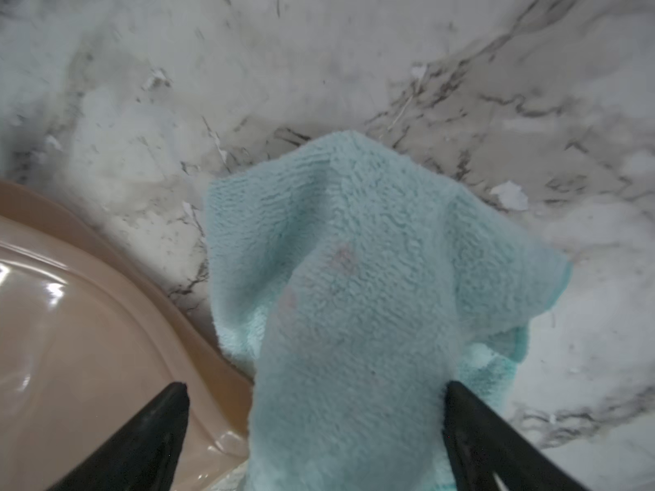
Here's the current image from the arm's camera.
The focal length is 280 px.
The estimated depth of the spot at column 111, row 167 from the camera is 0.118 meters.
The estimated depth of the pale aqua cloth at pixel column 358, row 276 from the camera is 0.086 meters.
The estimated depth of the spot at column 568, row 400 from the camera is 0.133 meters.
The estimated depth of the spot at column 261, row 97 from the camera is 0.110 meters.
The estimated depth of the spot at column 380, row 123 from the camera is 0.111 meters.
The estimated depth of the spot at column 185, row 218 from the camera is 0.121 meters.
